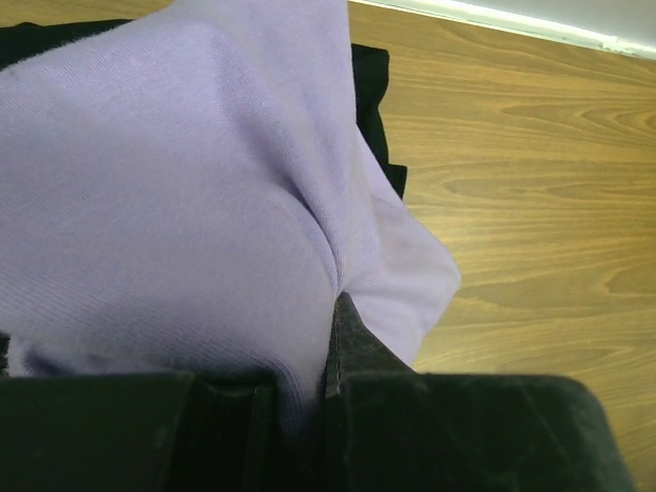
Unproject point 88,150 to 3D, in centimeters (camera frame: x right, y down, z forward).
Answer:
(-4.7, -1.9, 8.1)

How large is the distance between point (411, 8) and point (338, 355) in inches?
13.17

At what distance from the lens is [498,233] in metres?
0.370

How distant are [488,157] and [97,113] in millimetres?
341

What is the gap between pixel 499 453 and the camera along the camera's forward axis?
0.030 meters

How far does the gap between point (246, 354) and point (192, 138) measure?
0.174 ft

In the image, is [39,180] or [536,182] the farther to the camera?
[536,182]

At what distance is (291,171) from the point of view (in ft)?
0.379

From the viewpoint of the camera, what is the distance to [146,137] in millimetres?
89

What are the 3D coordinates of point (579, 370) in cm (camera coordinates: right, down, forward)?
(25.5, 12.6, 40.9)

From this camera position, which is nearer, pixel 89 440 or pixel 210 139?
pixel 89 440

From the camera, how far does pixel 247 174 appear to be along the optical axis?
104mm

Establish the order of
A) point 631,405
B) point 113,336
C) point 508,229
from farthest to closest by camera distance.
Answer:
point 631,405
point 508,229
point 113,336

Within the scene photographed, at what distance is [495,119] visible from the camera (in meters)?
0.364

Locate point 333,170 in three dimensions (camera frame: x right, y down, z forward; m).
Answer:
(0.002, -0.024, 0.134)

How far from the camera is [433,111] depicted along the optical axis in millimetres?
344

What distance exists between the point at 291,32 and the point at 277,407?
10.6 centimetres

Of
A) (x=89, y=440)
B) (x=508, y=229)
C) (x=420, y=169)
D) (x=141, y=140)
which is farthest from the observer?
(x=508, y=229)

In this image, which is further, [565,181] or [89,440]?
[565,181]

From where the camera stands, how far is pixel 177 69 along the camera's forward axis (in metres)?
0.095

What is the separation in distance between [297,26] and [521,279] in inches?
13.15

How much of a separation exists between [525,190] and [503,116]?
7.0 cm

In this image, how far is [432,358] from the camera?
0.352 metres
